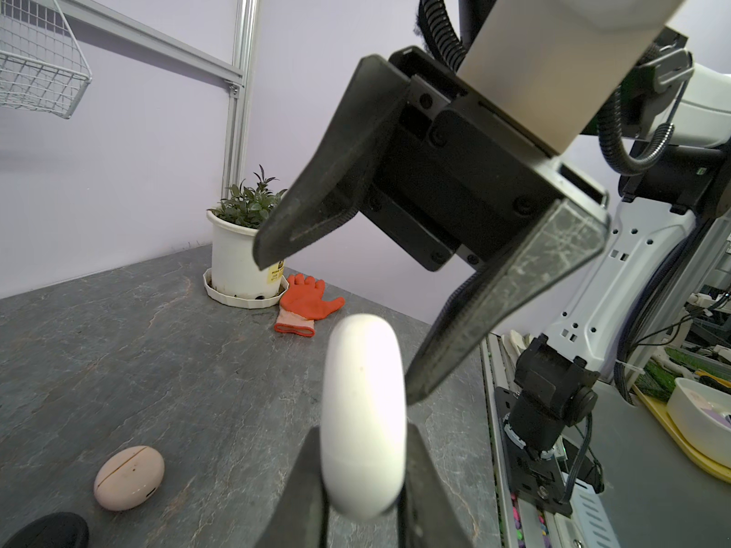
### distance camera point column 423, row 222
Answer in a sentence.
Relative to the camera, point column 423, row 222 sits at a depth of 148 mm.

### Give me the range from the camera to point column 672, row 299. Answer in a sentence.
The camera's distance to point column 672, row 299 comes out to 614 mm.

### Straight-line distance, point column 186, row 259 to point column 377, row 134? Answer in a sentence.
The segment joining point column 186, row 259 and point column 377, row 134 has a length of 699 mm.

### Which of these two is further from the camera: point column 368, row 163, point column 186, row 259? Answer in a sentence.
Comparing point column 368, row 163 with point column 186, row 259, the object at greater depth is point column 186, row 259.

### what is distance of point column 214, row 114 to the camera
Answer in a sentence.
The z-distance from the camera to point column 214, row 114 is 724 mm.

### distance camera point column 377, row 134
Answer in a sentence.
Seen from the camera, point column 377, row 134 lies at a depth of 111 mm.

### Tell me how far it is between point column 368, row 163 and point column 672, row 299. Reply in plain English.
Straight-line distance, point column 368, row 163 to point column 672, row 299: 772 mm.

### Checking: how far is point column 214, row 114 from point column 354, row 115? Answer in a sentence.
The vector from point column 214, row 114 to point column 354, row 115 has a length of 781 mm.

